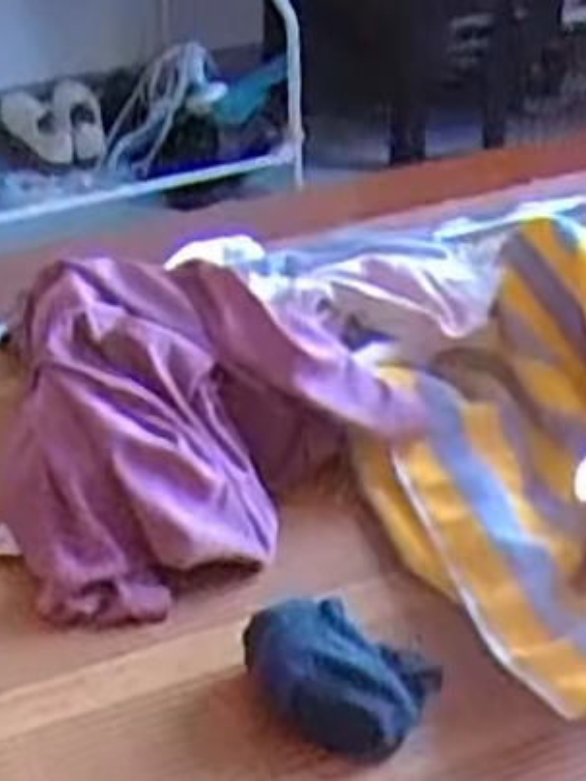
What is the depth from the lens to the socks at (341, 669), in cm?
67.9
